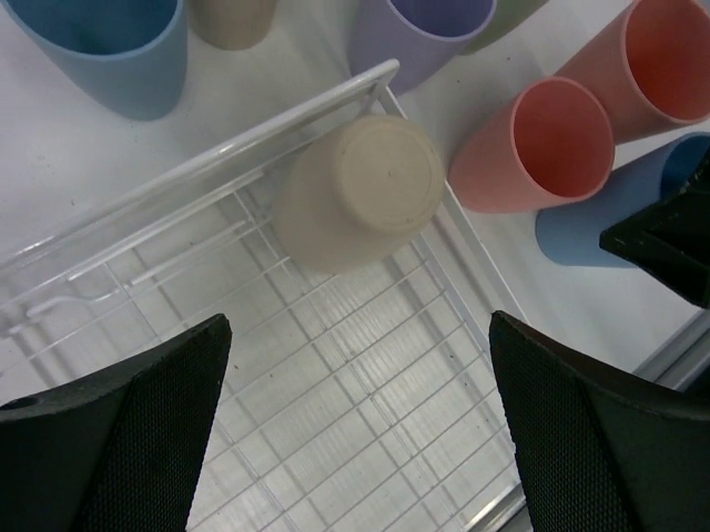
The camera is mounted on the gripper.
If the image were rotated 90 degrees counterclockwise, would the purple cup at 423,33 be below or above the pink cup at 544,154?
Below
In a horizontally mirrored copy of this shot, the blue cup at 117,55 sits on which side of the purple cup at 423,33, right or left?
Right
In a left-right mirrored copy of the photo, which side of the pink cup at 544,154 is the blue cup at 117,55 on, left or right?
Right
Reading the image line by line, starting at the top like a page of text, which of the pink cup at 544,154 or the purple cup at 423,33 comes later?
The pink cup
